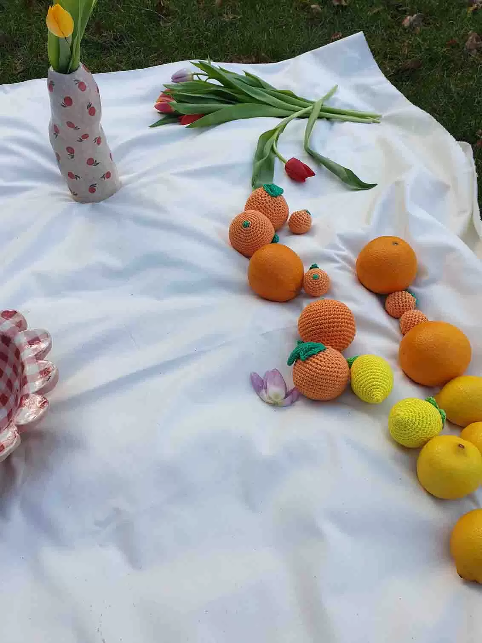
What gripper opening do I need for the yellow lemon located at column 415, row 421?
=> 5.5 cm
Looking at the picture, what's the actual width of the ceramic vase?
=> 7.2 cm
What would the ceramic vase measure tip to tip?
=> 17.7 cm
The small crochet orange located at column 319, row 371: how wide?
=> 6.4 cm
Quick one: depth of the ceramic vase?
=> 102.6 cm
